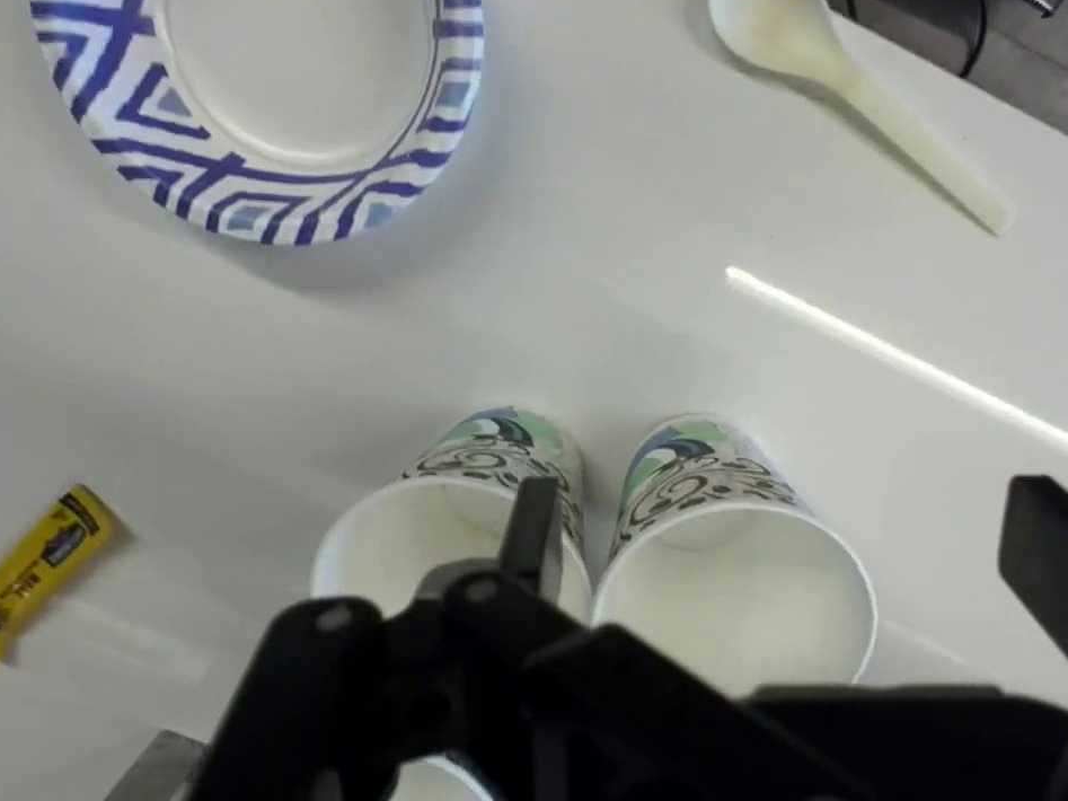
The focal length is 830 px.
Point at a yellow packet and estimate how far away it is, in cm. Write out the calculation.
Pixel: (32, 574)
Edges: (8, 553), (53, 597)
Size in pixels = √((53 − 8)² + (597 − 553)²) = 63 px
Physical size ≈ 2.8 cm
Distance = focal length × physical size / size in pixels = 830 × 2.8 / 63 = 36.9 cm
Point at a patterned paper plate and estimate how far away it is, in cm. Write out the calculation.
Pixel: (293, 79)
Edges: (72, 117), (468, 117)
Size in pixels = 468 − 72 = 396 px
Physical size ≈ 13.6 cm
Distance = focal length × physical size / size in pixels = 830 × 13.6 / 396 = 28.5 cm
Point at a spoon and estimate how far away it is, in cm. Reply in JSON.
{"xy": [868, 96], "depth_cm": 30.3}
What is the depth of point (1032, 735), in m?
0.090
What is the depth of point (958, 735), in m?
0.090
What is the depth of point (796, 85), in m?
0.307
